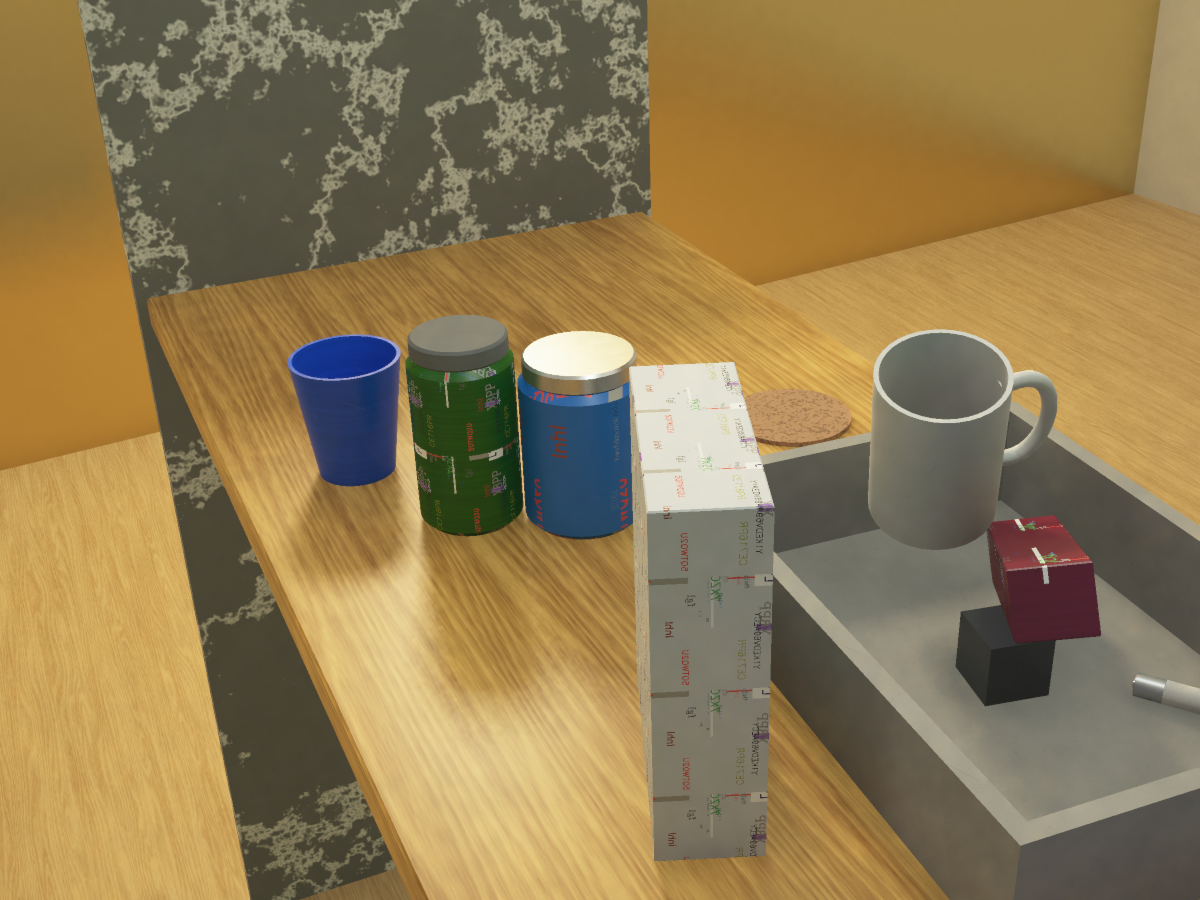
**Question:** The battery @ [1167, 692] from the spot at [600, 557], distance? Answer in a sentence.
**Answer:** The Euclidean distance from the battery @ [1167, 692] to the spot at [600, 557] measures 14.8 in.

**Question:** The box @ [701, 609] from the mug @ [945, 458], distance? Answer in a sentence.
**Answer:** The Euclidean distance from the box @ [701, 609] to the mug @ [945, 458] measures 9.6 in.

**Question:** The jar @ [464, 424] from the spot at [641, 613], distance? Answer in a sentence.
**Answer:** The Euclidean distance from the jar @ [464, 424] to the spot at [641, 613] measures 10.8 in.

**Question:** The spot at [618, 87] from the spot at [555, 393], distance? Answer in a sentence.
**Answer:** The Euclidean distance from the spot at [618, 87] to the spot at [555, 393] measures 28.0 in.

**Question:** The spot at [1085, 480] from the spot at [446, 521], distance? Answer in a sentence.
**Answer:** The Euclidean distance from the spot at [1085, 480] to the spot at [446, 521] measures 17.2 in.

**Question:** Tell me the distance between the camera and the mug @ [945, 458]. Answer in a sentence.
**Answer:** Along the camera's viewing axis, the mug @ [945, 458] is 34.0 in out.

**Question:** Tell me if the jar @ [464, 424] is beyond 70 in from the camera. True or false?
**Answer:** False

